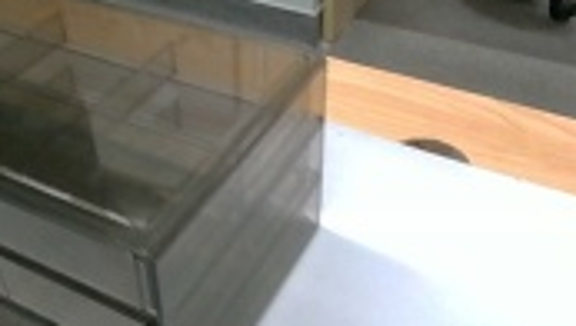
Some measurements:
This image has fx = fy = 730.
Looking through the camera, pixel x=567, y=154 is about 45 cm away.
distance from pixel x=571, y=24 to pixel x=504, y=34 is roughly 17 cm
For pixel x=307, y=227 versus pixel x=504, y=34, the deeper object is pixel x=504, y=34.
The estimated depth of pixel x=494, y=274 from the camera is 35 cm.
